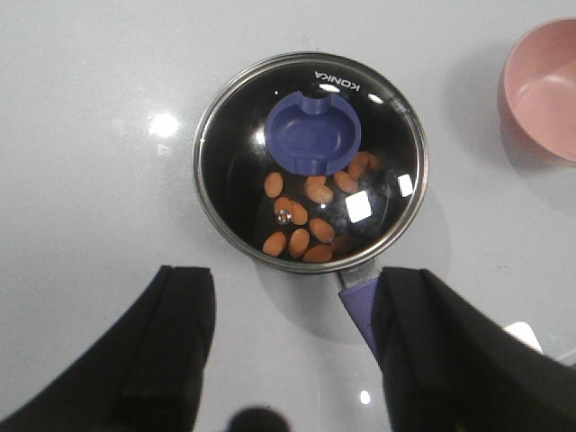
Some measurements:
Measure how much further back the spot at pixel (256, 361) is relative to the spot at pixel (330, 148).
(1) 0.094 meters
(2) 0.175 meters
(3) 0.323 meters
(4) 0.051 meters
(1)
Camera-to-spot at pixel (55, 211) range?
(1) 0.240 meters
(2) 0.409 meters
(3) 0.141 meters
(2)
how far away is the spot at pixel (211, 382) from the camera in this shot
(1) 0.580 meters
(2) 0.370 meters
(2)
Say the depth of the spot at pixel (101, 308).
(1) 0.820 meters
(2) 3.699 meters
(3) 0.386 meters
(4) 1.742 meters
(3)
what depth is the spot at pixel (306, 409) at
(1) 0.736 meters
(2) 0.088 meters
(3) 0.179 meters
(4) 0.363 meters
(4)
